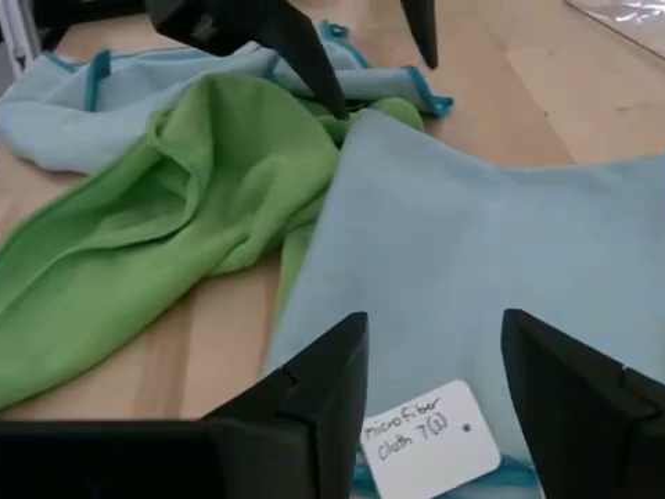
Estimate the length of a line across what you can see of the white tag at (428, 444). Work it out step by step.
Real size ≈ 4.9 cm
Endpoints: (372, 469), (485, 420)
Size in the image = sqrt((485 - 372)^2 + (469 - 420)^2) = 123 px
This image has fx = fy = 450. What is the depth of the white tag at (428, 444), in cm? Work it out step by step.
Distance = focal length * real size / size in the image = 450 * 4.9 / 123 = 17.9 cm
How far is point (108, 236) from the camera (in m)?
0.241
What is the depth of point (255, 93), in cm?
26.5
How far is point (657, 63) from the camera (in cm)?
34.1
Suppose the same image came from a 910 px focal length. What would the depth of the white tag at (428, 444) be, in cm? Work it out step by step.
Distance = focal length * real size / size in the image = 910 * 4.9 / 123 = 36.3 cm
